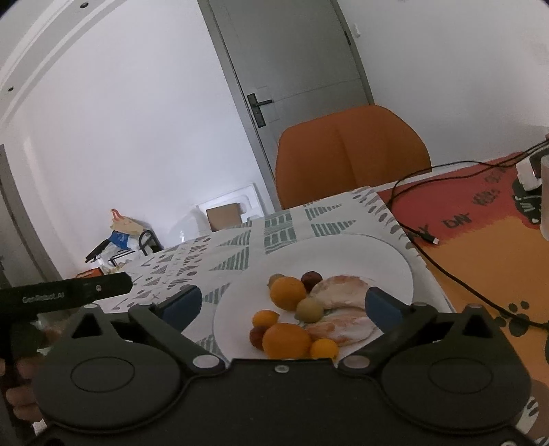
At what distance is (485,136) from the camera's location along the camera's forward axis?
0.614m

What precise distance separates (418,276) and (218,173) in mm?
1654

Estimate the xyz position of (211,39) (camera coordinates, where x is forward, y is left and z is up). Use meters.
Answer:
(1.319, 0.476, 1.249)

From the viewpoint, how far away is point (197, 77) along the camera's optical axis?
1.438m

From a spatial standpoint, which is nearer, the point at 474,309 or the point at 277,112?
the point at 474,309

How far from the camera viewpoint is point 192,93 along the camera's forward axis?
4.876ft

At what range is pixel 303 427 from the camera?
3.7 cm

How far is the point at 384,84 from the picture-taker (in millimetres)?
1236

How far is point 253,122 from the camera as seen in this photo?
157.5 cm

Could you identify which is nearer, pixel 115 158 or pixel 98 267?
pixel 115 158

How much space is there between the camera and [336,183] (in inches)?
29.83

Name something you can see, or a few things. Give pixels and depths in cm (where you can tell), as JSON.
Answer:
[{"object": "orange-red mat", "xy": [480, 233], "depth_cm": 27.3}, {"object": "green fruit", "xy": [310, 309], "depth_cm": 24.5}, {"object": "white plate", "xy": [343, 254], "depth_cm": 30.3}, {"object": "black cable", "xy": [446, 271]}]

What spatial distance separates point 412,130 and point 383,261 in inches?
23.36

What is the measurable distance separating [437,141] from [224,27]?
4.840 feet

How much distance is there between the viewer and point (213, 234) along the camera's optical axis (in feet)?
1.904

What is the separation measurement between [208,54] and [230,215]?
1.156 m

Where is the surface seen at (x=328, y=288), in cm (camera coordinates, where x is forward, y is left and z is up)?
(26.4, -4.8, -6.5)

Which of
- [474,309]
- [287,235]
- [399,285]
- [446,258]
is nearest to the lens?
[474,309]
